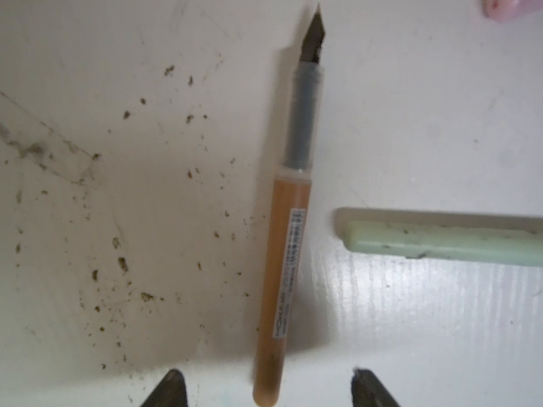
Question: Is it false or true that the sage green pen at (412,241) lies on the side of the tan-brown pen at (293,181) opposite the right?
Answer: false

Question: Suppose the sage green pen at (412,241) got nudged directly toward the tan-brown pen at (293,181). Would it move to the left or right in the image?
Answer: left

